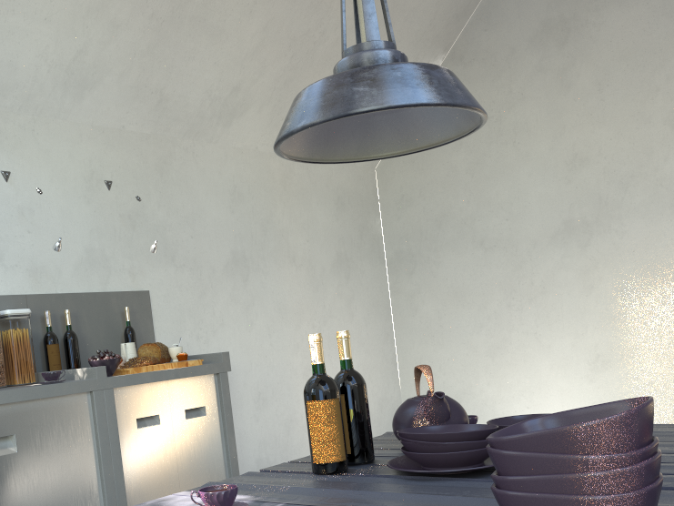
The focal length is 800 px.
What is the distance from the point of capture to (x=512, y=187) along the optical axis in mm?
5670

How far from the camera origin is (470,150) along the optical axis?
5.86m

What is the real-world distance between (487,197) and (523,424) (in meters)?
4.67

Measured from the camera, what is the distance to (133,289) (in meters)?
4.23

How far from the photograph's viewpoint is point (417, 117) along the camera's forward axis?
1828 millimetres

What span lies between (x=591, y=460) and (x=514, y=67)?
4.98 m

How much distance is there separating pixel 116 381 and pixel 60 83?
5.06 feet

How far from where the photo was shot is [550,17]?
5.55m

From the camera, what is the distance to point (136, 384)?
136 inches

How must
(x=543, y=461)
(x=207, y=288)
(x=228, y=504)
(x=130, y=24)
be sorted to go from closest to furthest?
(x=543, y=461) → (x=228, y=504) → (x=130, y=24) → (x=207, y=288)

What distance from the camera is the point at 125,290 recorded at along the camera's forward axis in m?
4.19

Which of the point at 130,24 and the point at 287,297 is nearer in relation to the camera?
the point at 130,24

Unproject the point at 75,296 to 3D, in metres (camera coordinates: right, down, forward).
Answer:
(-1.32, 0.21, 3.91)

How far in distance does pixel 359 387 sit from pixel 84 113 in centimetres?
272

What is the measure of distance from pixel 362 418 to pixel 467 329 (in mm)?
3932

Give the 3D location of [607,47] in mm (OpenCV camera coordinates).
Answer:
(1667, -1244, 5327)

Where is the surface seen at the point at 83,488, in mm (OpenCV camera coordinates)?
(-1066, 976, 3153)

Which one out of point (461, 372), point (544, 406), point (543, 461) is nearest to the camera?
point (543, 461)

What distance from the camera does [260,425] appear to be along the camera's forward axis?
4.85 meters

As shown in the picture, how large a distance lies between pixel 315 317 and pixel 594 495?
448cm

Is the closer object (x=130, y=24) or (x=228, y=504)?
(x=228, y=504)

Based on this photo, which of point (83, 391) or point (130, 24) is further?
point (130, 24)

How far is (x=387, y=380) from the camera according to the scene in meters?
6.03
